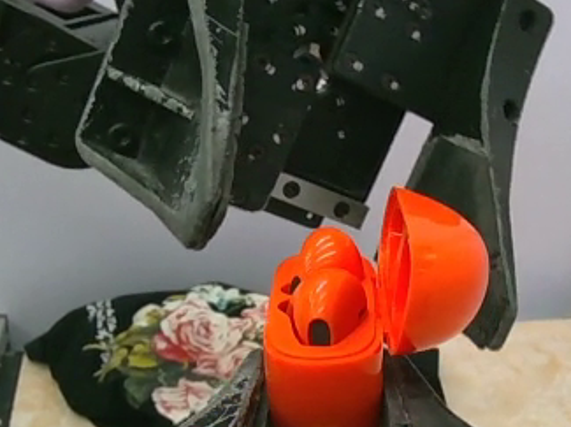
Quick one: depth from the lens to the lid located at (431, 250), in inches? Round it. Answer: Maybe 4 inches.
